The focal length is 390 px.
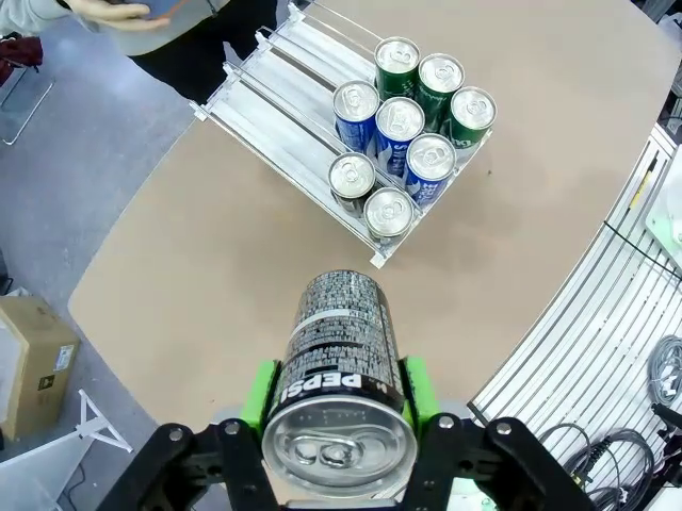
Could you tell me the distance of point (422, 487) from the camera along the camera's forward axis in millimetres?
78

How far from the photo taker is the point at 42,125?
1637 mm

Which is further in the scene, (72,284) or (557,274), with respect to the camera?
(72,284)

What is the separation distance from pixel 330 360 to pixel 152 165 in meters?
1.701

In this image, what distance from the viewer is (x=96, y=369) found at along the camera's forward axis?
148.7 centimetres

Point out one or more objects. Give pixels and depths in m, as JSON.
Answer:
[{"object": "rack", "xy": [286, 73], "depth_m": 0.543}, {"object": "can", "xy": [337, 356], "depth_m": 0.121}]

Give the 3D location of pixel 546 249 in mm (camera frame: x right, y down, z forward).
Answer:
(289, -12, 494)

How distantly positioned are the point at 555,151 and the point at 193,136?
22.13 inches

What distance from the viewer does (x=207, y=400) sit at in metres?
0.531

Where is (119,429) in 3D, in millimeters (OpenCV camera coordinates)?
(-1050, 809, 1461)

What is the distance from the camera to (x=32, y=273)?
1559mm

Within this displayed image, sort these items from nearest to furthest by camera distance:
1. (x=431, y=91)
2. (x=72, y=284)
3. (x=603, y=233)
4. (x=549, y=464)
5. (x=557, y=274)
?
(x=549, y=464)
(x=431, y=91)
(x=557, y=274)
(x=603, y=233)
(x=72, y=284)

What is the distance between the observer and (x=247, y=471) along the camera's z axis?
8.4 centimetres

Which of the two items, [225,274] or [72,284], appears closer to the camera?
[225,274]

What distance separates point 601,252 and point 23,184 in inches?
100.57

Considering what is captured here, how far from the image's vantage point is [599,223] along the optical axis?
486 mm

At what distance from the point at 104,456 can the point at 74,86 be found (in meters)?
1.989

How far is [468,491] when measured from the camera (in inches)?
23.26
